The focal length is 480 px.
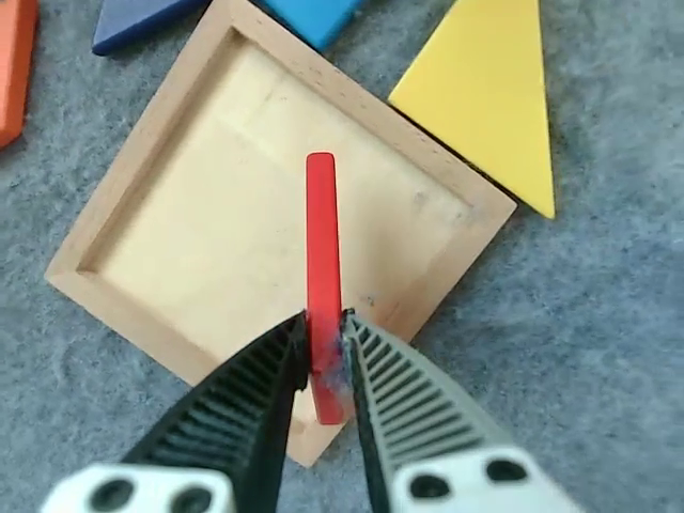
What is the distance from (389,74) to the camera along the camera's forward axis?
0.164m

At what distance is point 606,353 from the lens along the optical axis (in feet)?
0.555

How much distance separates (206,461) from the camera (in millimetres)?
81

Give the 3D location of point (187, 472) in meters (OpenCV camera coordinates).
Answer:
(-0.024, 0.034, 0.075)

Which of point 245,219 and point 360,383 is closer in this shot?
point 360,383

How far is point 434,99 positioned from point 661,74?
7.4cm

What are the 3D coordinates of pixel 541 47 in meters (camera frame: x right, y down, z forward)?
(0.062, -0.066, 0.151)

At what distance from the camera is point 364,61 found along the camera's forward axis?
0.539 ft

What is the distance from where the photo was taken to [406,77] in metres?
0.155

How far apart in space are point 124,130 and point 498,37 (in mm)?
131

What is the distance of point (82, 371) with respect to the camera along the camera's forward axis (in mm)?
189

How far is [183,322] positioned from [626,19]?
18.1cm

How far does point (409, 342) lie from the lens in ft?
0.575

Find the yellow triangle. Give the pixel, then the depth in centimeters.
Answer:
[492,96], 15.3 centimeters

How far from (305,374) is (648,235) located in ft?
0.410

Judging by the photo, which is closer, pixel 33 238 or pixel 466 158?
pixel 466 158

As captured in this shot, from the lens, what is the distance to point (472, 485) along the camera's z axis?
0.236ft

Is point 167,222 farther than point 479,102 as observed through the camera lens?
Yes

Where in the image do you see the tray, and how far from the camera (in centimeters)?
(146, 143), 16.5 centimeters
